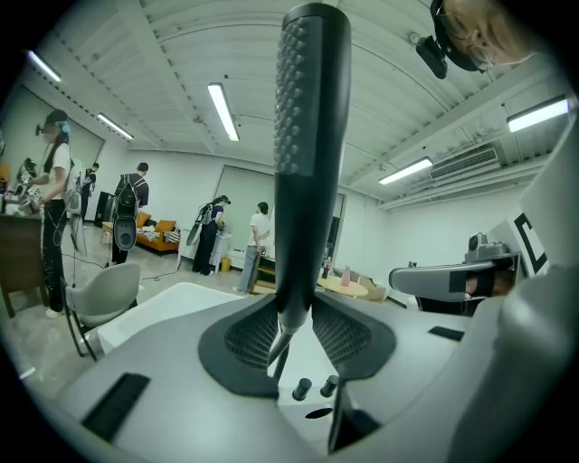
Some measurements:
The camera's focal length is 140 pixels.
Question: In the actual world, the spot at (204, 178) is how far from the spot at (258, 291)? [metres]
Answer: 2.99 m

Question: How far is the spot at (387, 162) from where the picture was taken? [metres]
Answer: 1.90 m

Question: Distance of the spot at (387, 162) relative to the spot at (202, 219)? [metres]
Answer: 3.43 m

Question: The spot at (202, 219) is less than 1 m from camera, true? Answer yes or no.
Answer: No

Question: Compute the depth of the spot at (360, 217) in camera coordinates. [metres]
Answer: 3.54 m

Question: How far apart are the spot at (360, 217) and the spot at (188, 289) in real space, point to point? [metres]
Answer: 3.90 m

Question: For this image, determine the depth of the spot at (258, 291). [metres]
Answer: 2.08 m

